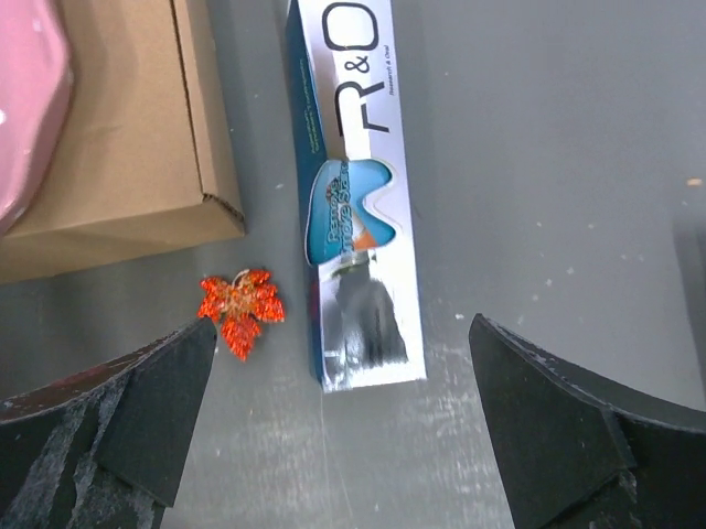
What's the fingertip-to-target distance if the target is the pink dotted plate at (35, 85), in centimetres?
14.0
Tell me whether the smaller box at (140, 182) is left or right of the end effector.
left
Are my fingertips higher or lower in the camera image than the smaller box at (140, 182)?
lower
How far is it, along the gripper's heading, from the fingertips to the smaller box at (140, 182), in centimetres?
5.3
